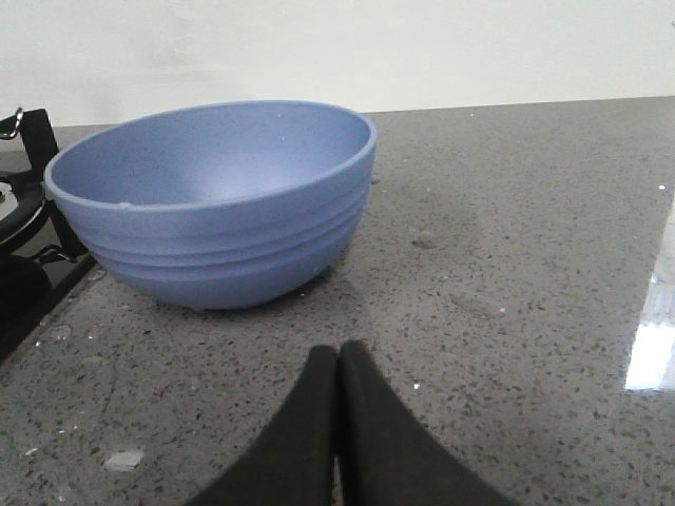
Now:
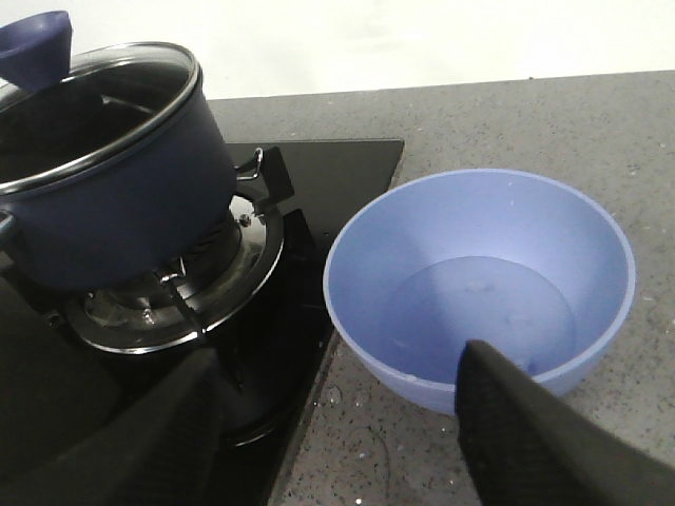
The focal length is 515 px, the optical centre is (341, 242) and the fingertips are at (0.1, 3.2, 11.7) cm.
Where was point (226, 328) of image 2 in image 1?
out of view
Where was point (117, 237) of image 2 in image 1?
out of view
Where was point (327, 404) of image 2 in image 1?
[49, 341]
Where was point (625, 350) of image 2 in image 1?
[390, 263]
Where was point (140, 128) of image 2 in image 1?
out of view
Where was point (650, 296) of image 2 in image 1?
[415, 228]
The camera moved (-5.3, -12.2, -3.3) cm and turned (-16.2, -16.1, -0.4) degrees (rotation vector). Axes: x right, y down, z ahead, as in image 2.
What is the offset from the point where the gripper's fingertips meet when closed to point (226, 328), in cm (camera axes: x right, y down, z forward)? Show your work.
Match in image 1: out of view, so can't triangulate
Depth by eye ~ 35.4 cm
Right of the camera = (x - centre x) * depth / focal length = (226 - 341) * 35.4 / 515 = -7.9 cm
Down from the camera = (y - centre y) * depth / focal length = (328 - 242) * 35.4 / 515 = 5.9 cm
Offset = (right, down, depth) - fingertips = (-7.9, 5.9, 35.4) - (0.1, 3.2, 11.7) = (-8.0, 2.7, 23.7) cm
If I closed now, would that point be between the fingertips? no
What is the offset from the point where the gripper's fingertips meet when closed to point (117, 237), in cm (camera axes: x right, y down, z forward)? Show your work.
Match in image 1: out of view, so can't triangulate
Depth by eye ~ 29.7 cm
Right of the camera = (x - centre x) * depth / focal length = (117 - 341) * 29.7 / 515 = -12.9 cm
Down from the camera = (y - centre y) * depth / focal length = (237 - 242) * 29.7 / 515 = -0.3 cm
Offset = (right, down, depth) - fingertips = (-12.9, -0.3, 29.7) - (0.1, 3.2, 11.7) = (-13.0, -3.5, 18.0) cm
If I closed now, would that point be between the fingertips? no
